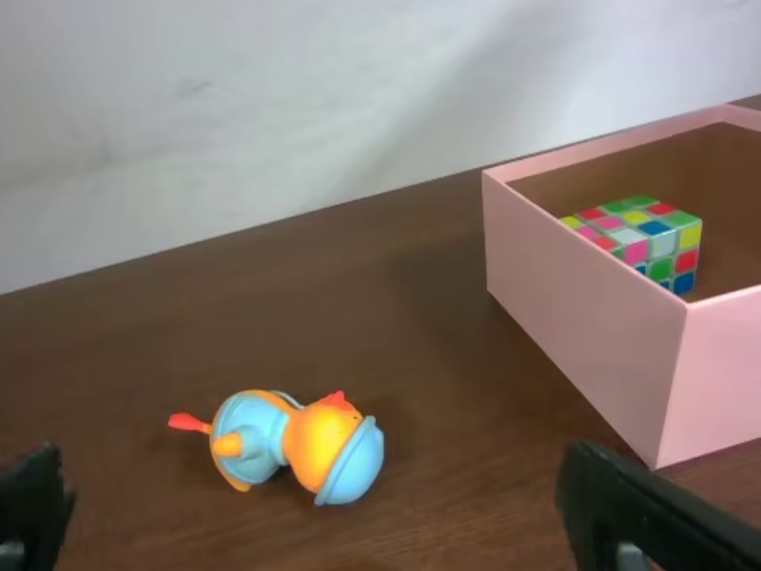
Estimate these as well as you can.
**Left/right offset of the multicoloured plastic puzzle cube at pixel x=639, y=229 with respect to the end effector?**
0.213 meters to the right, roughly.

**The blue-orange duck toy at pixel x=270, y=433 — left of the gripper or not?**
Yes

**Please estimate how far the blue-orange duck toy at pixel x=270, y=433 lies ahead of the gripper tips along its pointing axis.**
The blue-orange duck toy at pixel x=270, y=433: 0.143 meters.

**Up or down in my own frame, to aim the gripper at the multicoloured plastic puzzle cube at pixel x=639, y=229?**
Move down.

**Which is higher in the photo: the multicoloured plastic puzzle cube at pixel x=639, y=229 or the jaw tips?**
The multicoloured plastic puzzle cube at pixel x=639, y=229 is higher in the photo.

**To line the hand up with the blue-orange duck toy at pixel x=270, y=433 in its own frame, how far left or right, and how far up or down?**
You'd move 0.026 meters to the left and 0.120 meters down.

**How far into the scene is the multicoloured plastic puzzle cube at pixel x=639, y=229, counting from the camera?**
It's roughly 0.340 meters from the lens.

